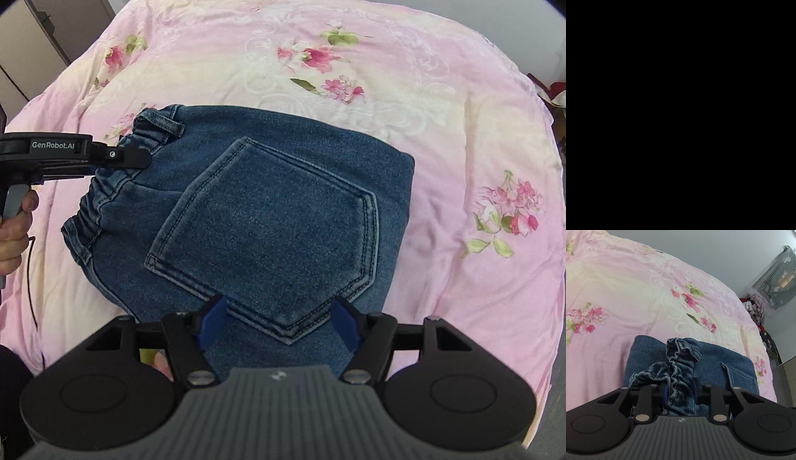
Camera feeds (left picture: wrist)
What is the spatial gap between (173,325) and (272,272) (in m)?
0.105

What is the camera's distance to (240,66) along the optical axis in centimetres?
39.0

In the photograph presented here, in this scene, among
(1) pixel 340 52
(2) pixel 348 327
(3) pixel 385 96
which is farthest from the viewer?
(1) pixel 340 52

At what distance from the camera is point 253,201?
19.8cm

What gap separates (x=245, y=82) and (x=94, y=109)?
392 millimetres

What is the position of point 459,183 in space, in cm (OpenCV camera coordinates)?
(20.6, -6.3, 25.1)

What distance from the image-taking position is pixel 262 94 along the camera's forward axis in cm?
35.0

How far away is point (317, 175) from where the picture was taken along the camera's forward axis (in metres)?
0.203

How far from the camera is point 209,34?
0.465 metres

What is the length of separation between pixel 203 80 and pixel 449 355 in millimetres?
495

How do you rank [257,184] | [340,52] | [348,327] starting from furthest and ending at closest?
1. [340,52]
2. [257,184]
3. [348,327]

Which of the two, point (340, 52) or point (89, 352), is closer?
point (89, 352)

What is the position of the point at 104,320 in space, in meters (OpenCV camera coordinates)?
(-0.220, 0.102, 0.261)

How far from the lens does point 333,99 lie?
0.324 m

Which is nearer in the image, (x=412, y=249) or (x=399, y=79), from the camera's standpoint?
(x=412, y=249)

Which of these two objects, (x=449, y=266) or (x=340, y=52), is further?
(x=340, y=52)

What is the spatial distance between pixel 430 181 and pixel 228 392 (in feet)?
0.949

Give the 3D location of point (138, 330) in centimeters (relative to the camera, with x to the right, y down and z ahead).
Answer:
(-5.0, 3.2, 7.8)

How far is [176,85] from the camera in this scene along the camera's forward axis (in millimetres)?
403

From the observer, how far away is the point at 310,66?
359 millimetres

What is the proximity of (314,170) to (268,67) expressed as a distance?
29.1 cm

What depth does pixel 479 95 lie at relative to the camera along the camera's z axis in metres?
0.281

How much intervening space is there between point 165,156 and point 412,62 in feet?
1.340
